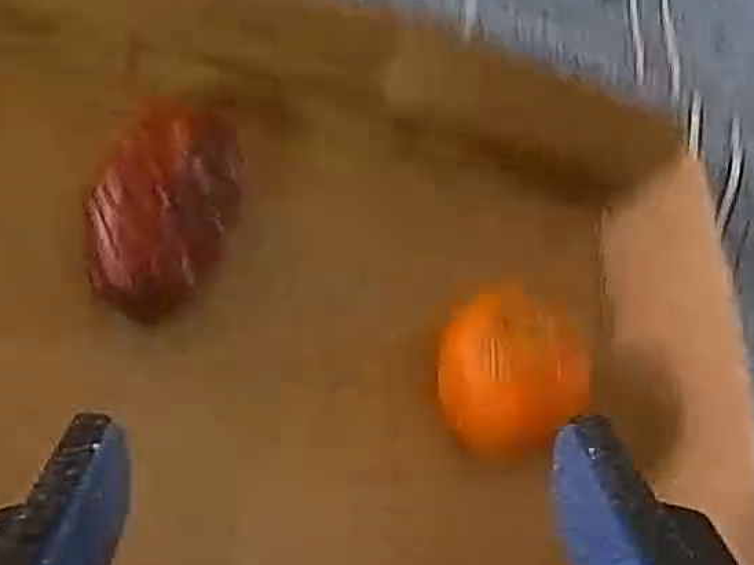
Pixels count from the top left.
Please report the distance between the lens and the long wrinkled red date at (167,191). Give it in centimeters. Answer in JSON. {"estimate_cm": 15.4}
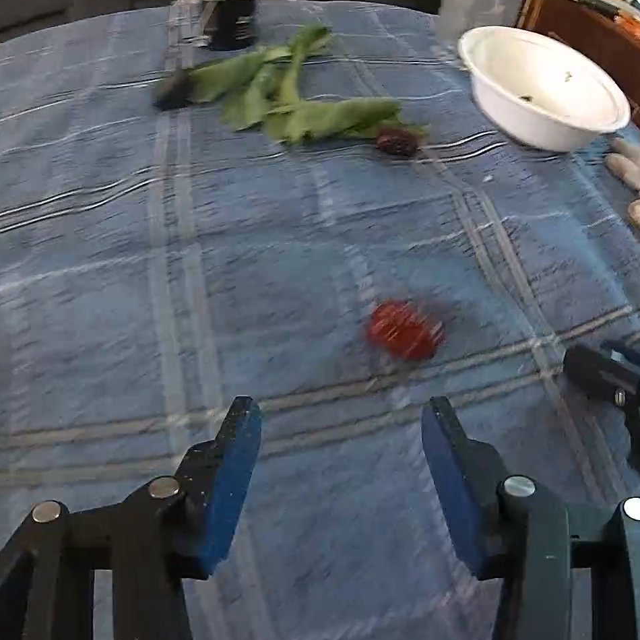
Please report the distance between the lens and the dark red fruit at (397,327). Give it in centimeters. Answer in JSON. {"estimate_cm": 16.1}
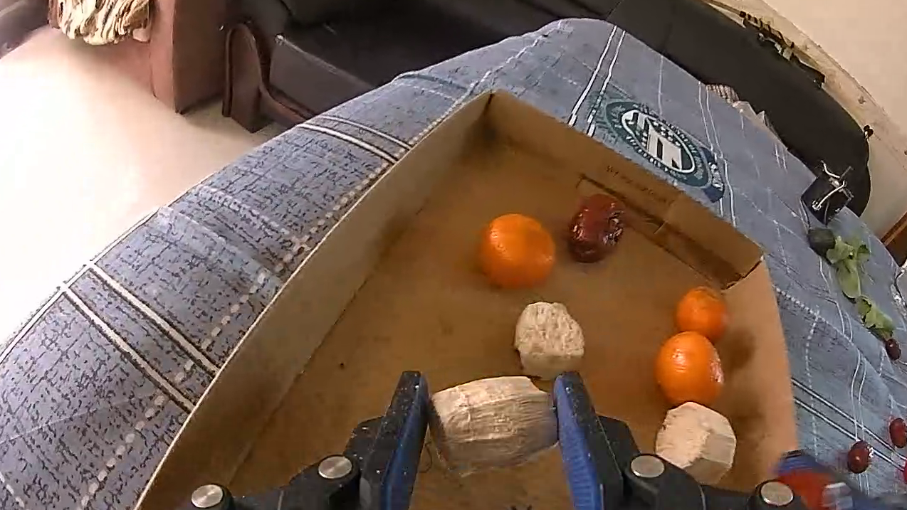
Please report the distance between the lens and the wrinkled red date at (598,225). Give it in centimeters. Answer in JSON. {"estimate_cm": 21.5}
